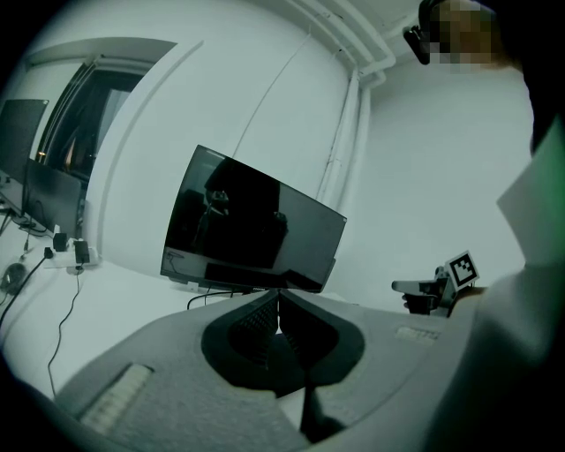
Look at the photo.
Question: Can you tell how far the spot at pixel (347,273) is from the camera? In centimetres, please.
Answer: The depth is 91.2 cm.

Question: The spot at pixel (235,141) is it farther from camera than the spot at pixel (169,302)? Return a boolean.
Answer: true

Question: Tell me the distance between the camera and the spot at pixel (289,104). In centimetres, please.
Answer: It's 60.1 cm away.

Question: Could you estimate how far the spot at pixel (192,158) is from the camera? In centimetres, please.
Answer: The depth is 28.6 cm.

